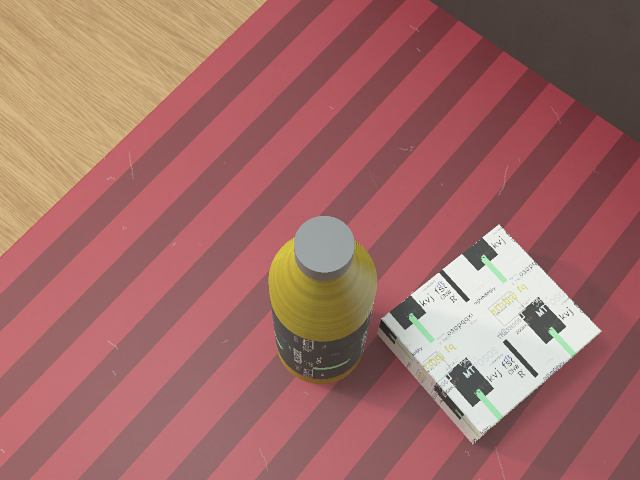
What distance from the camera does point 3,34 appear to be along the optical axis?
65.69 inches

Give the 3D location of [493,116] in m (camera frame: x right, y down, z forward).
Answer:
(0.130, -0.092, 0.682)

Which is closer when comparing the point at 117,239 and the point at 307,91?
the point at 117,239

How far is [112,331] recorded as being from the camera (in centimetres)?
61.8

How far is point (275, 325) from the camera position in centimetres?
54.2

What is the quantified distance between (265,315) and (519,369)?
17.3cm

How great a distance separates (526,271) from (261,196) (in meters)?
0.19

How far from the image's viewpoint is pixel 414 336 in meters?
0.58

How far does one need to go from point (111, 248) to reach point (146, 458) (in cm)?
14.9

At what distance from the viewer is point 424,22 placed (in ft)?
2.34

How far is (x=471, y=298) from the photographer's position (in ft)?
1.94

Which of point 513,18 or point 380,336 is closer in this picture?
point 380,336

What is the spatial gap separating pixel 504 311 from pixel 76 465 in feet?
0.96

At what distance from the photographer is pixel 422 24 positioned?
0.71 m

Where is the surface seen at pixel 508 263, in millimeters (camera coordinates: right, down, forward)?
(124, 15, 599)

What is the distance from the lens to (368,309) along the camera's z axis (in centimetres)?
49.6

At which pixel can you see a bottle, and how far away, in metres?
(322, 300), 0.473 metres
